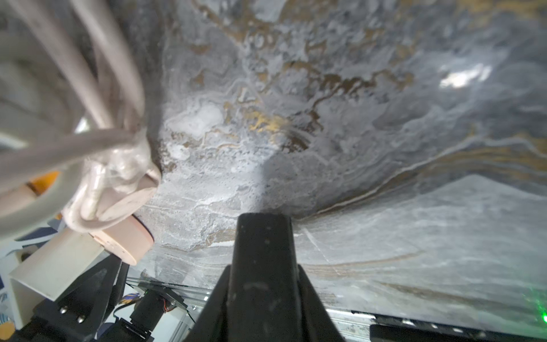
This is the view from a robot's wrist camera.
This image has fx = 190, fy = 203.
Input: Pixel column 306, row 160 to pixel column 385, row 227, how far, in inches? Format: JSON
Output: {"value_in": 2.0}
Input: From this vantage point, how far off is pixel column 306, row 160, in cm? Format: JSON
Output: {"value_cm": 8.4}
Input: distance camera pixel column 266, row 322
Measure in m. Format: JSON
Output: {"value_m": 0.059}
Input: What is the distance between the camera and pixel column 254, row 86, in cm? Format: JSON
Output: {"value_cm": 7.1}
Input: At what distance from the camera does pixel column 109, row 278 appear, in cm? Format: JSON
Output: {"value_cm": 24.3}
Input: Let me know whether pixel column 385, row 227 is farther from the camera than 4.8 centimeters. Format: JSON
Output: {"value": true}
